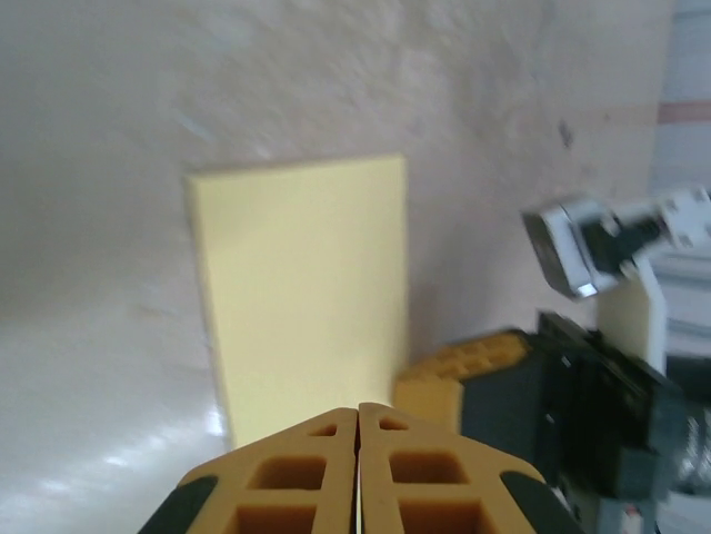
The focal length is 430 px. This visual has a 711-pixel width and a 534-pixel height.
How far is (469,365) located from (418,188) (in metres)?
0.08

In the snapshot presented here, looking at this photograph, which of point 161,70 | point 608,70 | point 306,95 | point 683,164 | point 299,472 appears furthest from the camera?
point 683,164

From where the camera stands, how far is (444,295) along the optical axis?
0.23m

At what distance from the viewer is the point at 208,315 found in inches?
5.21

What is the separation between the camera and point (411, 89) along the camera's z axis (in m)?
0.18

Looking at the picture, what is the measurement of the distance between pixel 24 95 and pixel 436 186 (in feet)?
0.53

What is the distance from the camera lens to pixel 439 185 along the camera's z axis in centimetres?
21.1

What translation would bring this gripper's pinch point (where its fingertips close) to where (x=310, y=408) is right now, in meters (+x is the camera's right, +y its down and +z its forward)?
(-0.017, 0.023, 0.078)

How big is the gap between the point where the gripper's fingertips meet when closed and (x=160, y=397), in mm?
65

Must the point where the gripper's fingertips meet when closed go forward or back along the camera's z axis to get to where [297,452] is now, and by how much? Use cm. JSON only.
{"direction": "back", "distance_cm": 2.3}

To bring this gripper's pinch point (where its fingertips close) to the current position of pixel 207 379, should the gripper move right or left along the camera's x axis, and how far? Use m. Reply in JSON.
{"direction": "left", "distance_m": 0.046}

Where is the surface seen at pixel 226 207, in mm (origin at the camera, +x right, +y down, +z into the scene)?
(-38, -17, 131)

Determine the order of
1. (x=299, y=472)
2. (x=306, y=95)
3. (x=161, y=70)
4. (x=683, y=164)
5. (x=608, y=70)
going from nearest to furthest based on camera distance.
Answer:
1. (x=299, y=472)
2. (x=161, y=70)
3. (x=306, y=95)
4. (x=608, y=70)
5. (x=683, y=164)

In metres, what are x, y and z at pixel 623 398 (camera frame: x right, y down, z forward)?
(0.101, 0.050, 0.159)

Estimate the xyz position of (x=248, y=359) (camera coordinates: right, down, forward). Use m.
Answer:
(-0.035, 0.032, 0.146)

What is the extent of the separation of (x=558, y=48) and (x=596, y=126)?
0.371 feet

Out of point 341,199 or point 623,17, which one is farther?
point 623,17

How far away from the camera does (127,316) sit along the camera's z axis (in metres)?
0.12

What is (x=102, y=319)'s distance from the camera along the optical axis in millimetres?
111

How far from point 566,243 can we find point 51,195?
6.79 inches

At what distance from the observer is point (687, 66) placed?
21.11 inches

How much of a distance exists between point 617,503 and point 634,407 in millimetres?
36

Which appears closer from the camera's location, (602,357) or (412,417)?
(412,417)

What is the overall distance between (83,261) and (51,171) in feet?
0.07

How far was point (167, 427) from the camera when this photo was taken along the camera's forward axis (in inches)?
5.06

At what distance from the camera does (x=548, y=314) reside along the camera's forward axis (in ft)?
0.76

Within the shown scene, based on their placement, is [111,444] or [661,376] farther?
[661,376]
